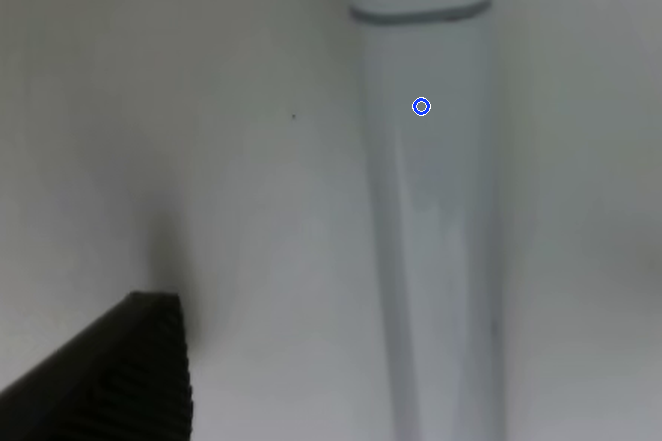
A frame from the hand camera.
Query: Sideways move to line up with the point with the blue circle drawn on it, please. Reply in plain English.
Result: 0.3 inches left.
